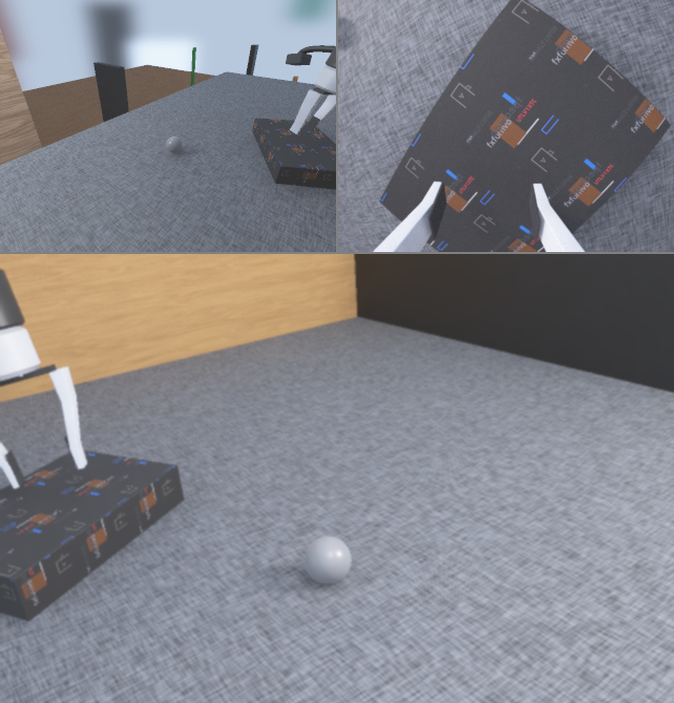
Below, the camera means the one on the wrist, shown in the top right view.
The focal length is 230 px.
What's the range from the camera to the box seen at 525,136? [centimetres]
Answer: 17
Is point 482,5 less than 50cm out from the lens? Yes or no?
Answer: yes
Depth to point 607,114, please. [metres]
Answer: 0.15
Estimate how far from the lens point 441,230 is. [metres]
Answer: 0.19
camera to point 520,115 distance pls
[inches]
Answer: 6
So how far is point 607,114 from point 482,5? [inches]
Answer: 6
